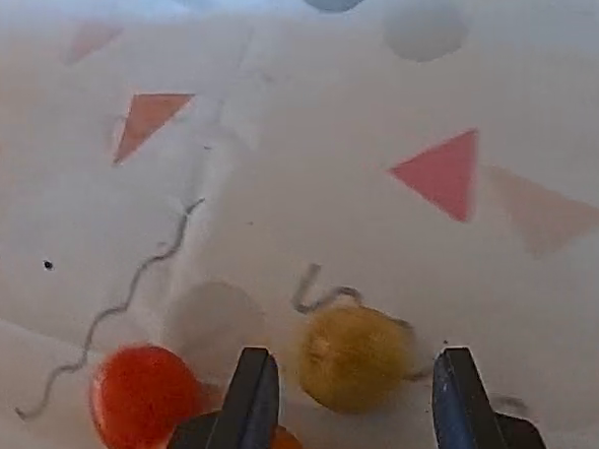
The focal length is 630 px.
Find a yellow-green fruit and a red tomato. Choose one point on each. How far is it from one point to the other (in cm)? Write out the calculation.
Yellow-green fruit: pixel (353, 360), depth ~ 13.5 cm
Red tomato: pixel (142, 402), depth ~ 14.0 cm
Difference in the image plane ~ 5.3 cm
Depth difference = 14.0 - 13.5 = 0.5 cm
Straight-line distance = sqrt(difference in the image plane**2 + depth difference**2) = sqrt(5.3**2 + 0.5**2) = 5.3 cm
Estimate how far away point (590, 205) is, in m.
0.16
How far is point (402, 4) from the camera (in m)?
0.20
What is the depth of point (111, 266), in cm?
18.4
